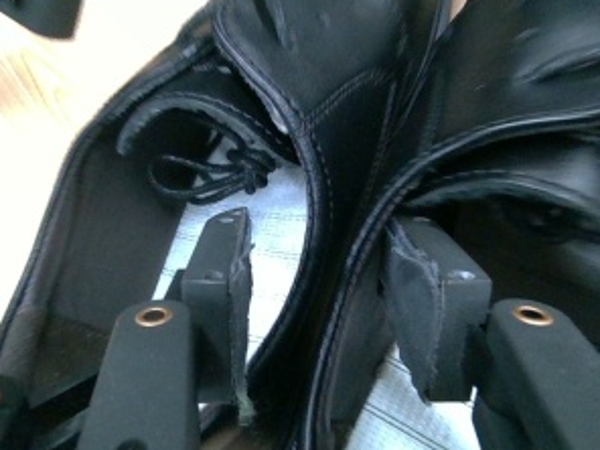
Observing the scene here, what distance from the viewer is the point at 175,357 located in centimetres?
6.1

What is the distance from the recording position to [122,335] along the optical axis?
6.6 centimetres

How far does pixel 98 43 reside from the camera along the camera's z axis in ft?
0.864

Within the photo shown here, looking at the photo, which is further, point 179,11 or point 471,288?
point 179,11

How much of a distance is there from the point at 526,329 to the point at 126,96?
0.122 m

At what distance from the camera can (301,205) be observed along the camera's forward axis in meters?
0.198

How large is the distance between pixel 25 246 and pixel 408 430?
0.206 meters

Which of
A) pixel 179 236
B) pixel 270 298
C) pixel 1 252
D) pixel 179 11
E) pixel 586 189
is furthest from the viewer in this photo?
pixel 179 11

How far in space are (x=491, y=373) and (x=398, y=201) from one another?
0.038m

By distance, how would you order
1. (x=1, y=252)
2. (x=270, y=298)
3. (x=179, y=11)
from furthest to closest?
1. (x=179, y=11)
2. (x=1, y=252)
3. (x=270, y=298)

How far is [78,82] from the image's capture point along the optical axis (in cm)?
25.7

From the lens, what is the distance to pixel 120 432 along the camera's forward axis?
0.164ft

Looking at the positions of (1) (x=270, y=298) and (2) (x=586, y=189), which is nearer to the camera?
(2) (x=586, y=189)

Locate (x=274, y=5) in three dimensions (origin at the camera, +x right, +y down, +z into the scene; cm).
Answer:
(-0.7, -5.9, 11.7)

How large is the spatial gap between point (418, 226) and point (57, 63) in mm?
268

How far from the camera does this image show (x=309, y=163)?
0.099 m

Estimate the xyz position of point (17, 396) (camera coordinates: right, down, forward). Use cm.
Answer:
(-3.7, 2.3, 5.6)

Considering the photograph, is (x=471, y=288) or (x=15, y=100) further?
(x=15, y=100)

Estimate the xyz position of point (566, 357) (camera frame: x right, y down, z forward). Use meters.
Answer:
(0.037, 0.018, 0.062)

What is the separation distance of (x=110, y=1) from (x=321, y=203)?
0.255m

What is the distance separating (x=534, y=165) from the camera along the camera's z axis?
0.086 meters

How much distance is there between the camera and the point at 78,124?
24.6 centimetres

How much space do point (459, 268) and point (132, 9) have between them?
10.64 inches
